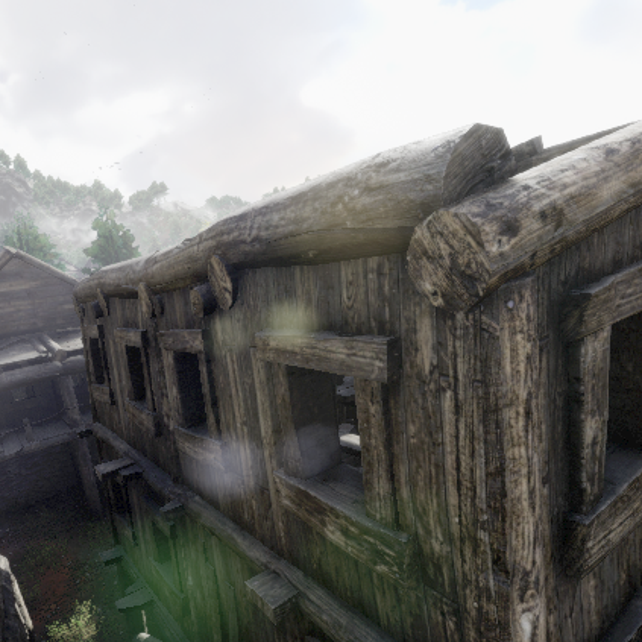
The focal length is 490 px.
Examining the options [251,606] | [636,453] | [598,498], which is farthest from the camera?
[251,606]

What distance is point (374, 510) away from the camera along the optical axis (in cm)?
287

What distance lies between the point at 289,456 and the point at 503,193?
225 cm

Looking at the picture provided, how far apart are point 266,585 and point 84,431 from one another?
6.97 metres

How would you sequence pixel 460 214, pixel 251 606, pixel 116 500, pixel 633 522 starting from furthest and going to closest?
pixel 116 500 → pixel 251 606 → pixel 633 522 → pixel 460 214

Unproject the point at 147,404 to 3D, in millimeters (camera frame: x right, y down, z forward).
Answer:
(-2412, 1160, 6425)

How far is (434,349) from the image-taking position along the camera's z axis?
2.45m

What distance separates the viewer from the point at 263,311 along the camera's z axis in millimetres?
3676

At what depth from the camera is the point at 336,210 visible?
281cm

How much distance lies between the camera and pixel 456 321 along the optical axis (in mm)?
2317

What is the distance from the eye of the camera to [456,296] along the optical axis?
224cm

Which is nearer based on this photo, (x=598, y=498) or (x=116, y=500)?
(x=598, y=498)

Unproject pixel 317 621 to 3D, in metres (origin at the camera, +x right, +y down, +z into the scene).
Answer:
(-0.02, 2.27, 3.43)

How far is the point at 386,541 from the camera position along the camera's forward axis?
2.78 meters

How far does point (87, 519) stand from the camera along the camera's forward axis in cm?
1497

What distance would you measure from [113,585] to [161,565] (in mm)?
7023

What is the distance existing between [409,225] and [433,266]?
26 centimetres

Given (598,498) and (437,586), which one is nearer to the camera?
(437,586)

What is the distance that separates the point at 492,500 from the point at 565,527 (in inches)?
27.3

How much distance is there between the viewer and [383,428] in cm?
272

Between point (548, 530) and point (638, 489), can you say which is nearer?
point (548, 530)

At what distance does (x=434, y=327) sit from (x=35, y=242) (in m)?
45.1

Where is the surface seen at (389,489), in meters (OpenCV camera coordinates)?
(0.39, 0.97, 2.75)
